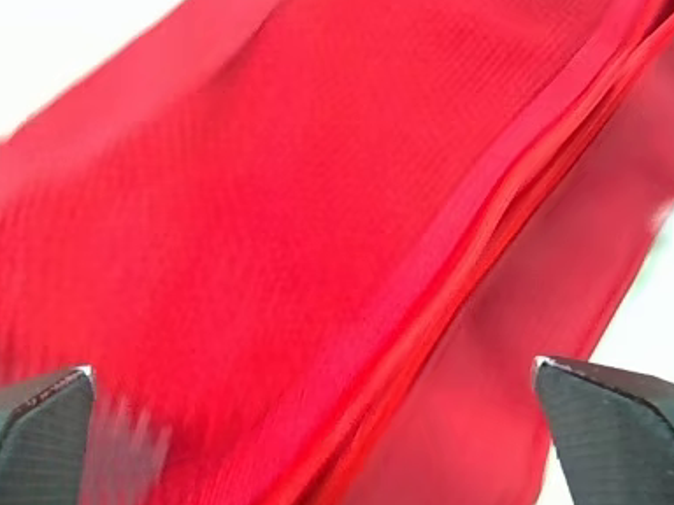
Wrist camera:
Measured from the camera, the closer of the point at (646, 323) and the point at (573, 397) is the point at (573, 397).
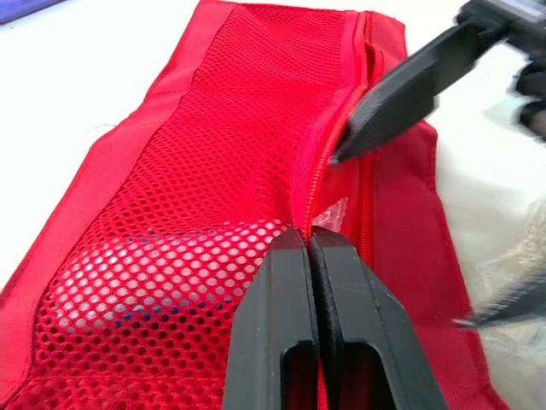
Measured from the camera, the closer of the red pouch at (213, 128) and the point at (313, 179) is the point at (313, 179).
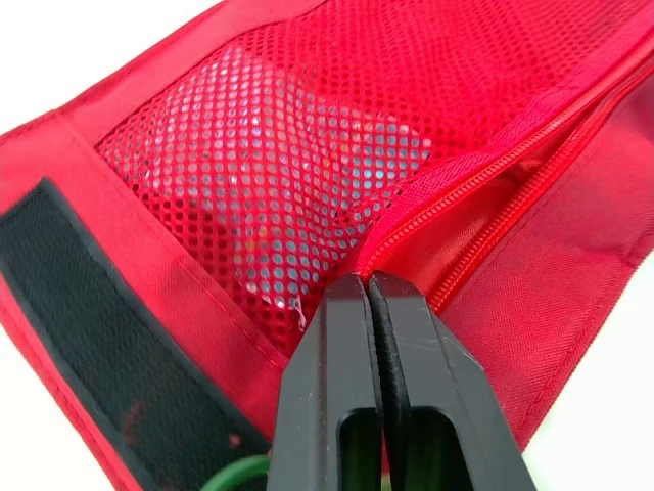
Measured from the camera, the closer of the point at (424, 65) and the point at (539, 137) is the point at (539, 137).
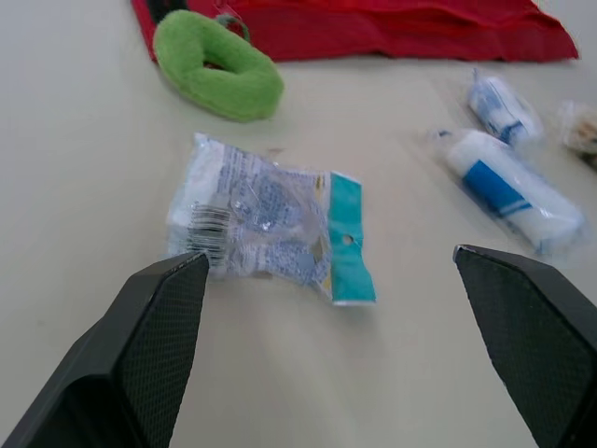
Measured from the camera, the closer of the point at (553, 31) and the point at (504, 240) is the point at (504, 240).
